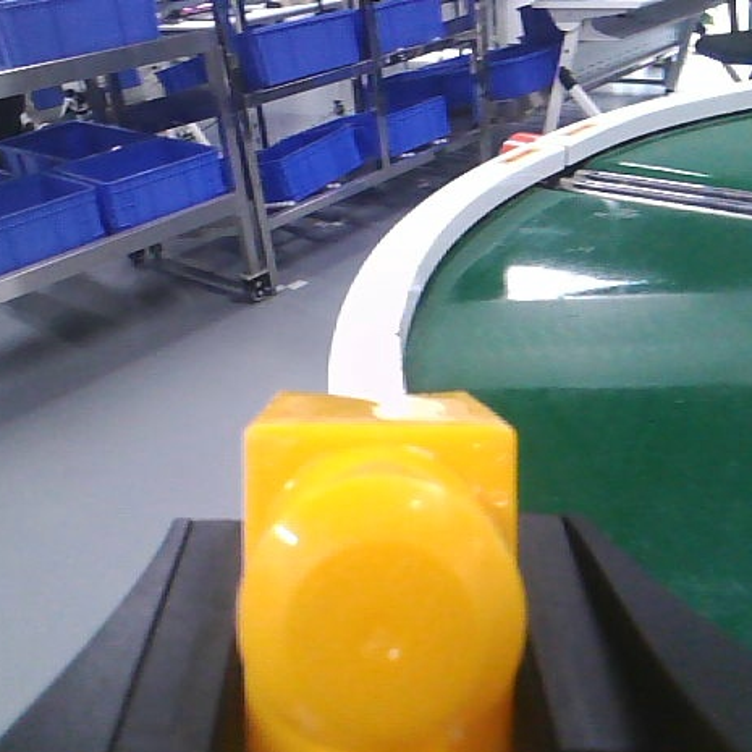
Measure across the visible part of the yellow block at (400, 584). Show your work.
Actual size ≈ 2.9 cm
Edges: (241, 584), (521, 584)
Apparent size = 521 − 241 = 280 px
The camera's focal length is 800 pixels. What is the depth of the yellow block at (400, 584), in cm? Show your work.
Distance = focal length × actual size / apparent size = 800 × 2.9 / 280 = 8.3 cm
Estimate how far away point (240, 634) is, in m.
0.086
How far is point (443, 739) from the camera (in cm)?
8.3
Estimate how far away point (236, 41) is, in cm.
257.1
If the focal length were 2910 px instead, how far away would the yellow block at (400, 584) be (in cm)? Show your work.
Distance = focal length × actual size / apparent size = 2910 × 2.9 / 280 = 30.1 cm
